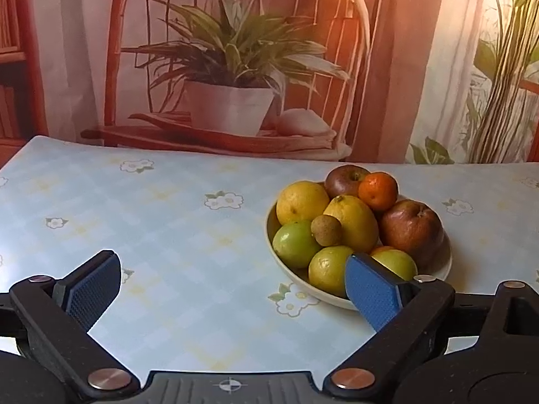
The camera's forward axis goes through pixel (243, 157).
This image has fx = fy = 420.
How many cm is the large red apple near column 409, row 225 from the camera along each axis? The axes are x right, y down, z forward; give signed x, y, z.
[15.9, 6.0, 34.4]
